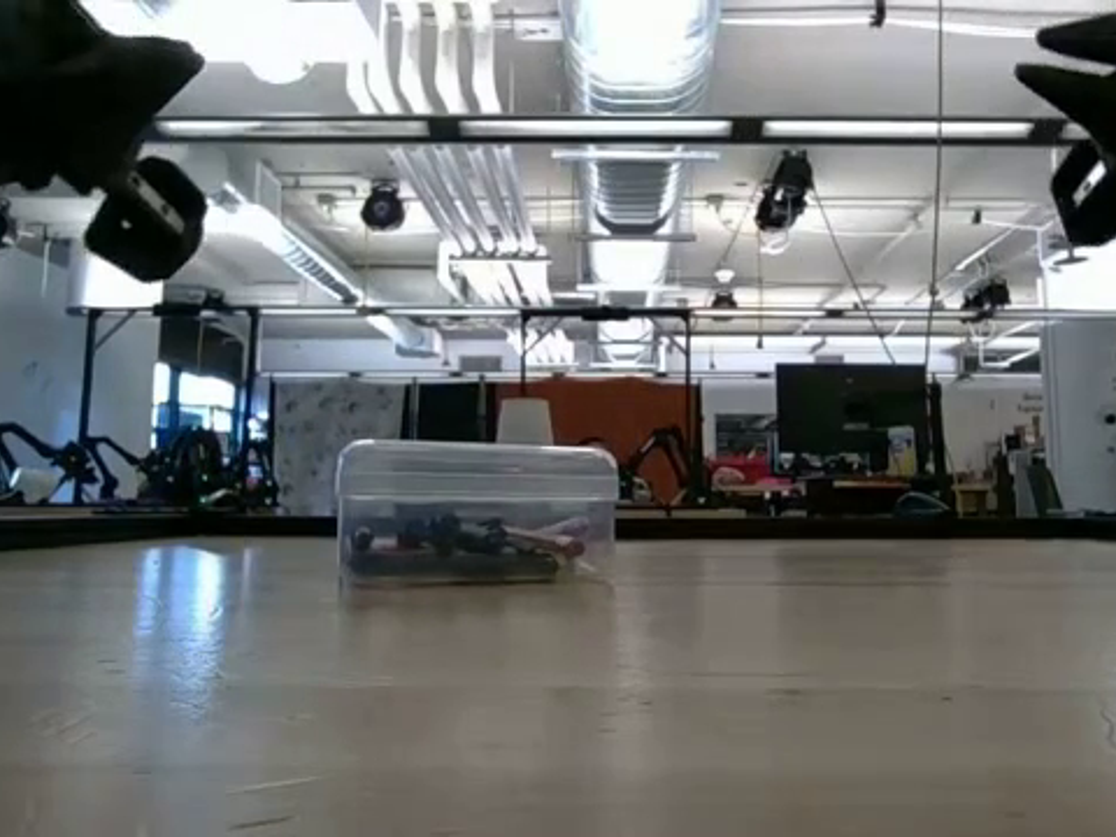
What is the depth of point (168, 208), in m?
0.432
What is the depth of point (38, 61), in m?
0.333
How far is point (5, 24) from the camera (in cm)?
32.1
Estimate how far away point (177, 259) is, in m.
0.413
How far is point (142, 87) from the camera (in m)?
0.340
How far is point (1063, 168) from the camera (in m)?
0.459
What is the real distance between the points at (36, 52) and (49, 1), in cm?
6.9
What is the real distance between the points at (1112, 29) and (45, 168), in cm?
51.4
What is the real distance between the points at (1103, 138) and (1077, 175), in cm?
8.1
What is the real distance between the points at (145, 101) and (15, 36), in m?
0.053
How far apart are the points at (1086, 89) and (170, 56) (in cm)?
43.9
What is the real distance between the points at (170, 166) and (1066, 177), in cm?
52.2
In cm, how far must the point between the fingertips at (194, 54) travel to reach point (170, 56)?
1.1
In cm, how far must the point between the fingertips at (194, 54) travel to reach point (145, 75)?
2.3
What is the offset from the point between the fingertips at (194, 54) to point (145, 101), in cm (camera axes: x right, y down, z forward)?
-2.3, 2.0, 0.1
